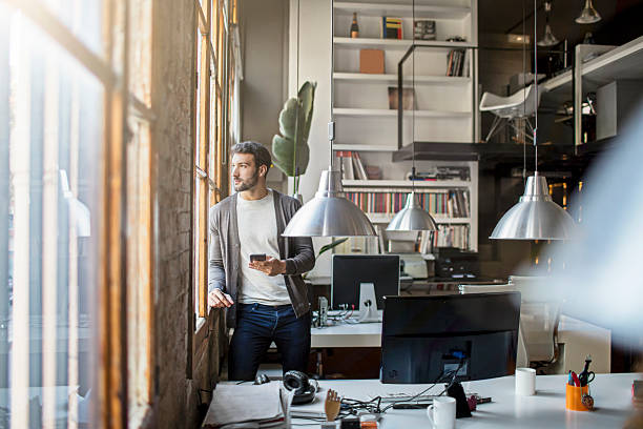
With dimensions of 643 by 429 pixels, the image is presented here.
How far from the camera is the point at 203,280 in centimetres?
252

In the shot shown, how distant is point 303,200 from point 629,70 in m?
3.49

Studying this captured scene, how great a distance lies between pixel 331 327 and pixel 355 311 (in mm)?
536

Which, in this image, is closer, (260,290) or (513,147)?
(260,290)

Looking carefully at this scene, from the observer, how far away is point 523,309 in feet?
12.6

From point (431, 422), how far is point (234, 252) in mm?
1465

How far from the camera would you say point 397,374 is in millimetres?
2012

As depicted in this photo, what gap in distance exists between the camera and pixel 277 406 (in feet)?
5.86

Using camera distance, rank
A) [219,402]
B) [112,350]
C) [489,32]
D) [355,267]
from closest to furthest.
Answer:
[112,350] → [219,402] → [355,267] → [489,32]

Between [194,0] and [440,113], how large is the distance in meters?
4.30

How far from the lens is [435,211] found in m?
5.89

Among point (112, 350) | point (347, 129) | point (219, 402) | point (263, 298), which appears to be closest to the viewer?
point (112, 350)

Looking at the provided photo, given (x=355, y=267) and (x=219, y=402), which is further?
(x=355, y=267)

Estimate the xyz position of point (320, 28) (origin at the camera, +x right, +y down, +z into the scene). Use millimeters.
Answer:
(-6, -1999, 5762)

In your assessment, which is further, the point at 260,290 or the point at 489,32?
the point at 489,32

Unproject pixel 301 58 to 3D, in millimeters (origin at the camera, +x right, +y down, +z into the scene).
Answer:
(-220, -1677, 5746)

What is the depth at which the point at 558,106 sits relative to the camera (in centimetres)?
682

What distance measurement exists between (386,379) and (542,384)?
83cm

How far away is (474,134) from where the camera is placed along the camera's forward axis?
5.77 m

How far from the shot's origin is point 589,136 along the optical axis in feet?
19.6

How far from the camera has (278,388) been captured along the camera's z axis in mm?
1970

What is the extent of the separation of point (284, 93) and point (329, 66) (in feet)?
2.36

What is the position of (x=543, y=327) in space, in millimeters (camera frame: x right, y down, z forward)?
(1594, 810, 3834)
